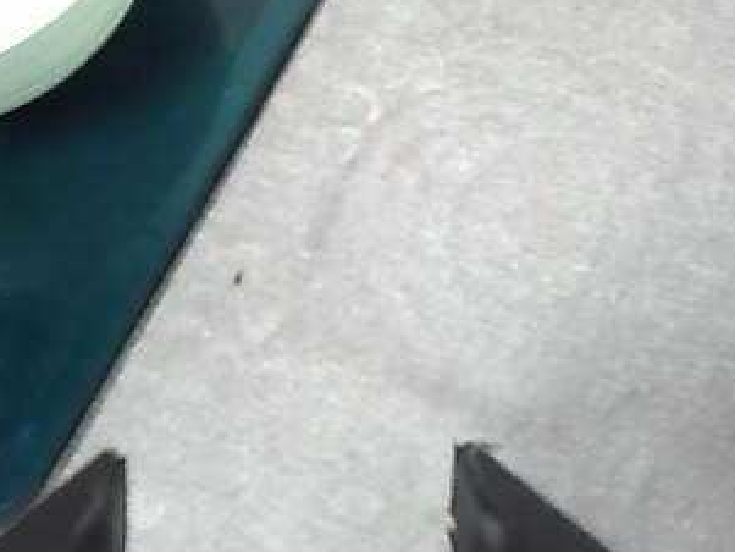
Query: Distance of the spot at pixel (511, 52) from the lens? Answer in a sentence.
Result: The spot at pixel (511, 52) has a depth from the camera of 29.3 centimeters.
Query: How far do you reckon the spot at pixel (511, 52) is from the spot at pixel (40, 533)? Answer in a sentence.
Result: The distance from the spot at pixel (511, 52) to the spot at pixel (40, 533) is 21.9 centimeters.
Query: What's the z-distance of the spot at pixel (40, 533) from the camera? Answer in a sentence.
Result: Looking through the camera, the spot at pixel (40, 533) is about 10.2 centimeters away.
